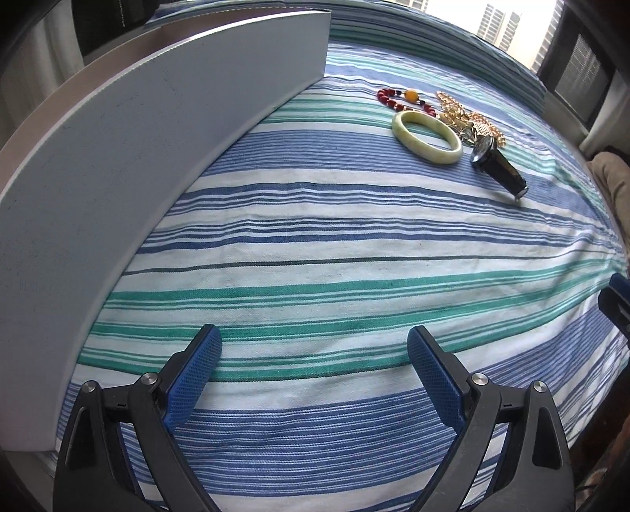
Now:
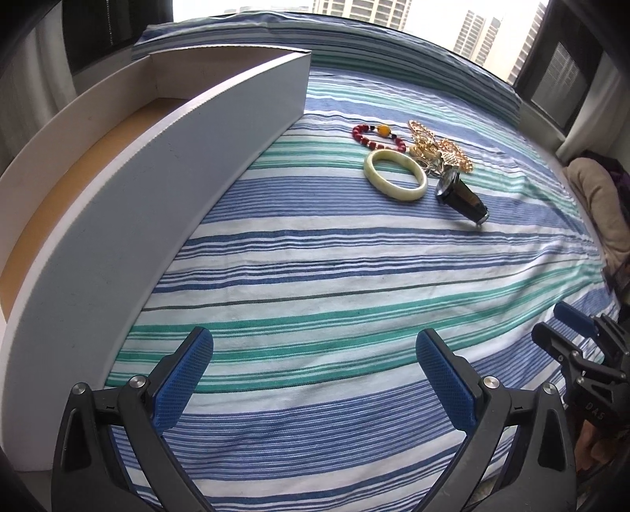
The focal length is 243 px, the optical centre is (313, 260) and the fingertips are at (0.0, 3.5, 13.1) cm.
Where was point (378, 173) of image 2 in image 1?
[408, 131]
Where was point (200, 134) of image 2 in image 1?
[204, 70]
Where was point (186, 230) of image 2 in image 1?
[181, 182]
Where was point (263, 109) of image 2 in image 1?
[278, 60]
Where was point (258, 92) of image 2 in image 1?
[273, 40]
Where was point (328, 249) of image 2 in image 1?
[353, 206]
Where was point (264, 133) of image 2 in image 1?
[280, 87]
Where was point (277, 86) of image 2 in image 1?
[295, 40]
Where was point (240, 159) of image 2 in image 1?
[251, 111]
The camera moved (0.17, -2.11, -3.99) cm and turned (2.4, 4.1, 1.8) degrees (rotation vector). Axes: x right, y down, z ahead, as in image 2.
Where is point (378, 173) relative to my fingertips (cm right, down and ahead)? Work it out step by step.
Match in image 1: (408, 131)
Lens distortion: too large to triangulate
Depth ≈ 23.9 cm
Right of the camera ≈ 6.9 cm
Down from the camera ≈ -9.2 cm
From the fingertips = (right, down, depth) - fingertips = (6.9, -9.2, 23.9) - (0.0, 3.5, 13.1) = (6.9, -12.7, 10.8) cm
Between the fingers? no
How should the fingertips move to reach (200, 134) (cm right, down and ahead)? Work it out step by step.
Match in image 1: (204, 70)
Lens distortion: too large to triangulate
Depth ≈ 14.3 cm
Right of the camera ≈ -8.0 cm
Down from the camera ≈ -9.0 cm
From the fingertips = (right, down, depth) - fingertips = (-8.0, -9.0, 14.3) - (0.0, 3.5, 13.1) = (-8.0, -12.5, 1.2) cm
Between the fingers? no
